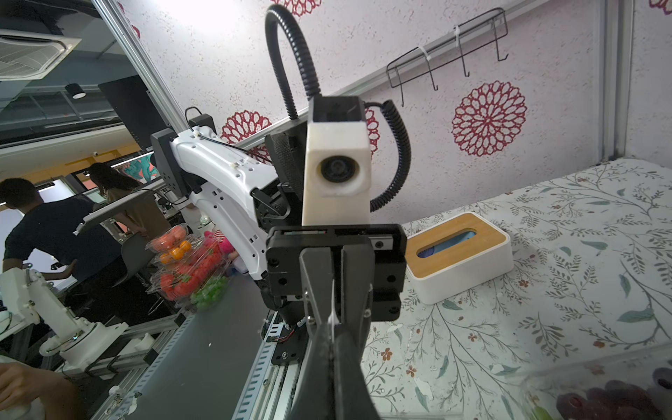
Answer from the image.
Distance of the spot at (565, 65) from camera < 110 cm?
A. No
B. Yes
B
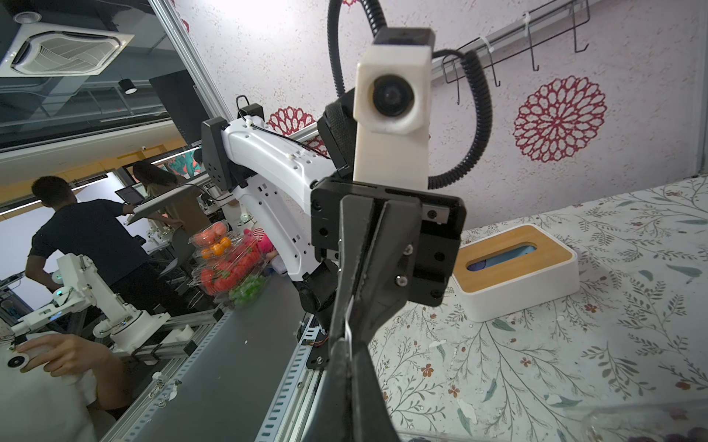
Distance of the spot at (556, 73) from camera < 100 cm?
A. No
B. Yes
B
